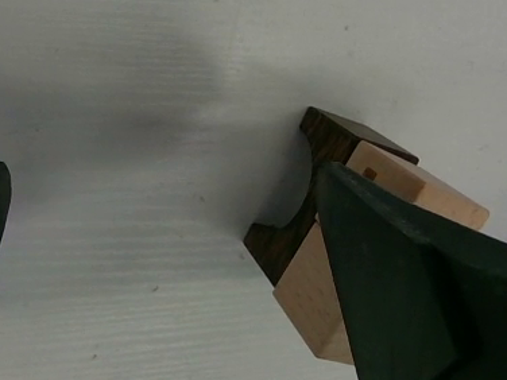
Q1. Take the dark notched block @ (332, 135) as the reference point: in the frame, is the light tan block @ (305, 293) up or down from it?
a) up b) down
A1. b)

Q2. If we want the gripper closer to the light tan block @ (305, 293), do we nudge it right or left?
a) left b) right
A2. b)

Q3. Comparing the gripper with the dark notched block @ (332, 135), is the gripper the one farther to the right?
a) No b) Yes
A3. a)

